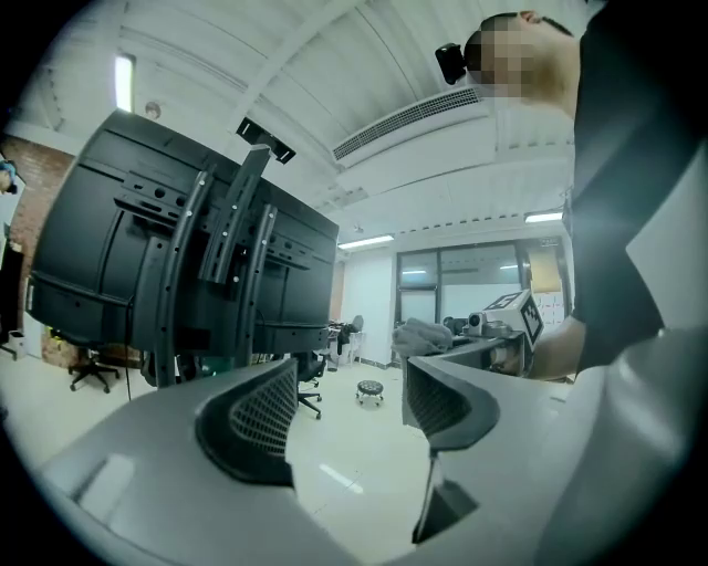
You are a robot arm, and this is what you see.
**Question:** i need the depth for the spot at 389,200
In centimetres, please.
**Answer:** 254.1 centimetres.

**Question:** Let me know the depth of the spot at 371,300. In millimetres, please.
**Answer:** 3928 millimetres.

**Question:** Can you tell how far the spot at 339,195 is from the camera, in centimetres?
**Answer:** 249.7 centimetres.

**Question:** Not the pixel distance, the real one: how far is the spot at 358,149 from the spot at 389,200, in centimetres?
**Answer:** 133.8 centimetres.

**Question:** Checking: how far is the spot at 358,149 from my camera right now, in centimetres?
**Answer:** 132.2 centimetres.

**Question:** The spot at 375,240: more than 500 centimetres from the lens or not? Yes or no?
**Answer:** No.

